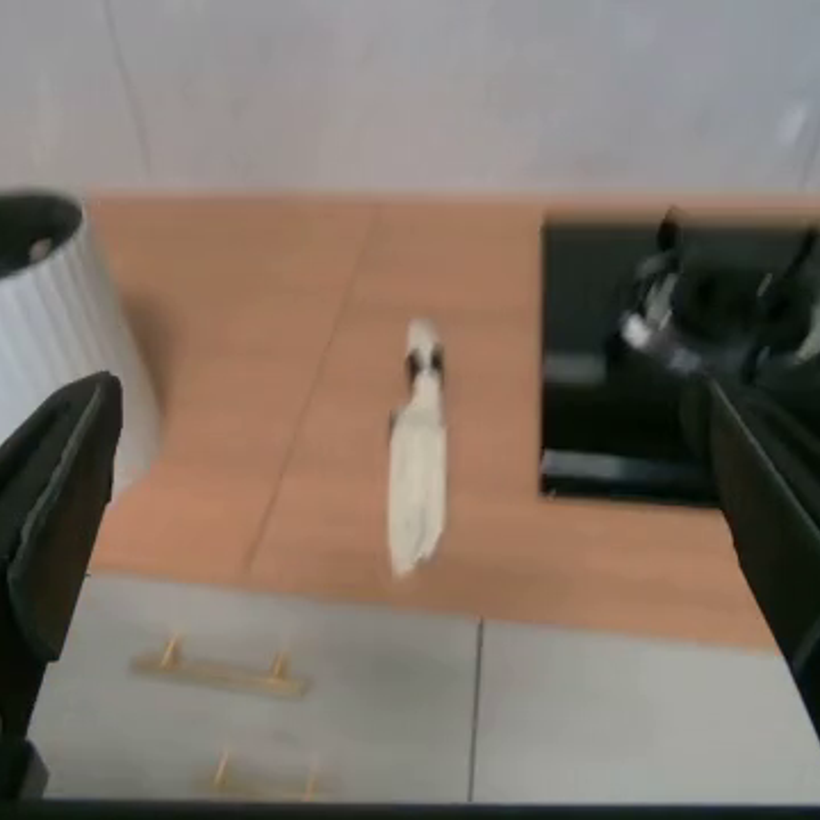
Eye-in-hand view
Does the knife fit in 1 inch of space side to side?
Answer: no
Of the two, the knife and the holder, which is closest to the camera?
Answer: the holder
